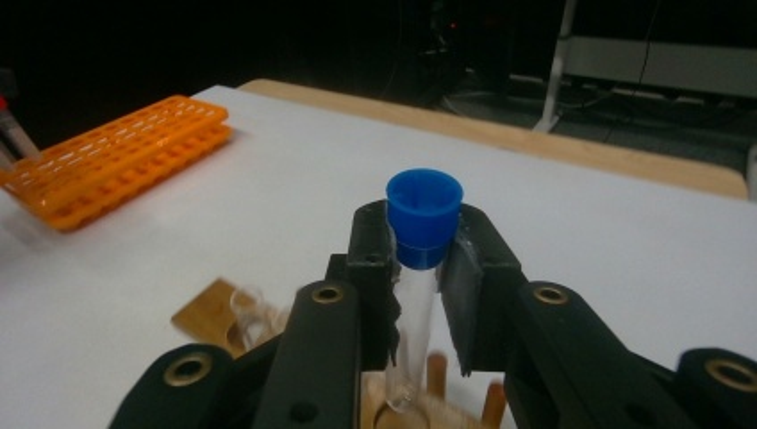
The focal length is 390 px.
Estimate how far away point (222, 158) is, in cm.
51.5
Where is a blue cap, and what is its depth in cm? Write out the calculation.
Location: (424, 192)
Endpoints: (424, 168), (424, 269)
Span in pixels = 269 - 168 = 101 px
True span ≈ 2.4 cm
Distance = focal length · true span / span in pixels = 390 · 2.4 / 101 = 9.3 cm
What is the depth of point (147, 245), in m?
0.389
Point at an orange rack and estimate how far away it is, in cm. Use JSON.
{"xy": [99, 168], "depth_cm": 42.7}
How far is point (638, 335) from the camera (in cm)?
27.1
